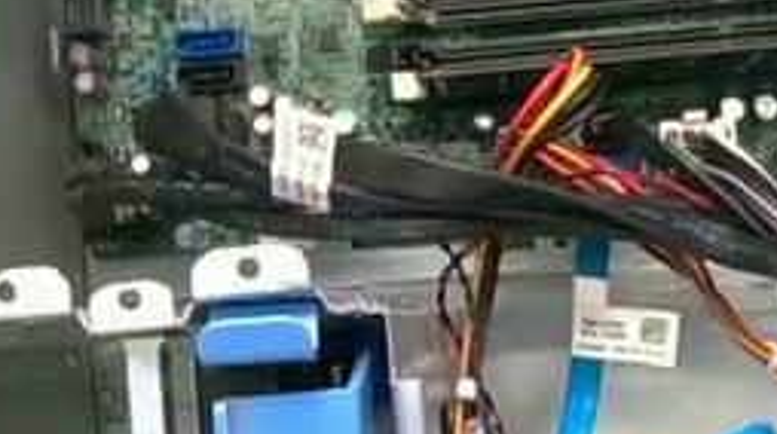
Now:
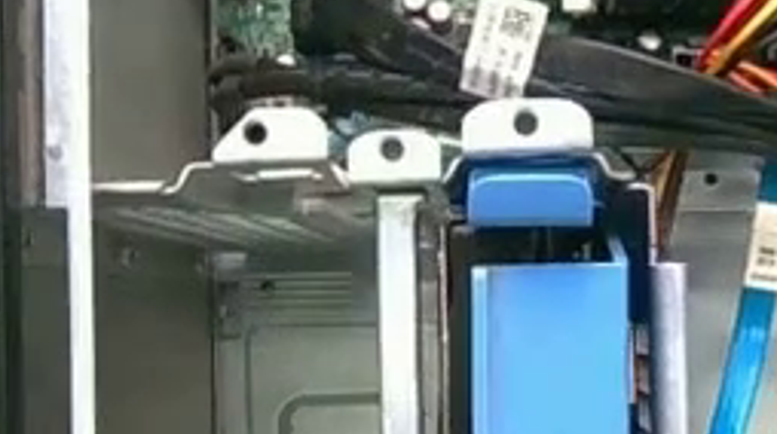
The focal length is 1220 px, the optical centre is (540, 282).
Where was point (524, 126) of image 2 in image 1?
[248, 271]
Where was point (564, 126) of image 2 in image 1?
[283, 270]
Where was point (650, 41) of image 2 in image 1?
[483, 120]
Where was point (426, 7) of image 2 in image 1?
[271, 103]
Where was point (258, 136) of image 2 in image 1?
[8, 294]
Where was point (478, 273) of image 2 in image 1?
[218, 408]
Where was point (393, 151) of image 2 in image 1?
[130, 300]
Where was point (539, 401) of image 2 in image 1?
out of view
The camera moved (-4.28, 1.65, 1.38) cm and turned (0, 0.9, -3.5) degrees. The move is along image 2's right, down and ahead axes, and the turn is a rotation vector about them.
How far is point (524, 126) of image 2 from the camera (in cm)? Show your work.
Same point in image 1: (248, 271)
Lens distortion: small
Without the rotation = (248, 271) rotated by (0, -0.9, 3.5) degrees = (229, 252)
Shift in x = 229 - 524 = -295 px
Pixels from centre = 229 - 540 = -311 px
Depth = (focal length * move right - pixels from centre * move ahead) / shift = (1220 * (-4.28) - (-311) * 1.38) / (-295) = (-5221.6 - (-429.18)) / (-295) = -4792.42 / (-295) = 16.2 cm
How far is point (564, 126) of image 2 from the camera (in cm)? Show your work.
Same point in image 1: (283, 270)
Lens distortion: small
Without the rotation = (283, 270) rotated by (0, -0.9, 3.5) degrees = (264, 254)
Shift in x = 264 - 564 = -300 px
Pixels from centre = 264 - 540 = -276 px
Depth = (focal length * move right - pixels from centre * move ahead) / shift = (1220 * (-4.28) - (-276) * 1.38) / (-300) = (-5221.6 - (-380.88)) / (-300) = -4840.72 / (-300) = 16.1 cm
